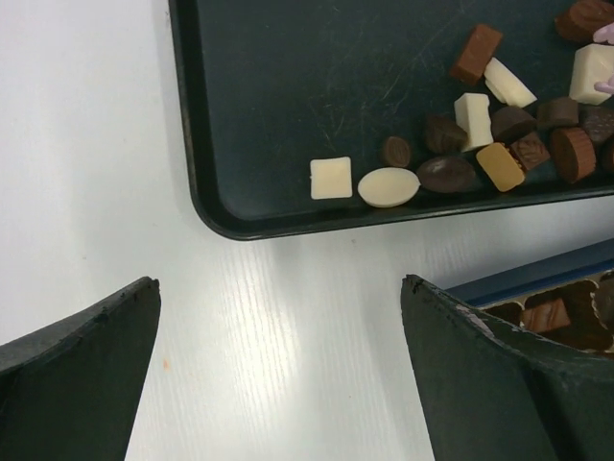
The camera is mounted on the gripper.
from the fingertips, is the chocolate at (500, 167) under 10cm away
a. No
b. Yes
a
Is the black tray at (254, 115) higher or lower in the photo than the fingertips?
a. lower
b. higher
b
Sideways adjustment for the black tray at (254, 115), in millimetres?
left: 19mm
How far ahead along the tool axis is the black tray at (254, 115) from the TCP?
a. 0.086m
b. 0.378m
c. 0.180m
c
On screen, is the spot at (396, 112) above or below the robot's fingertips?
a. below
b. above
b
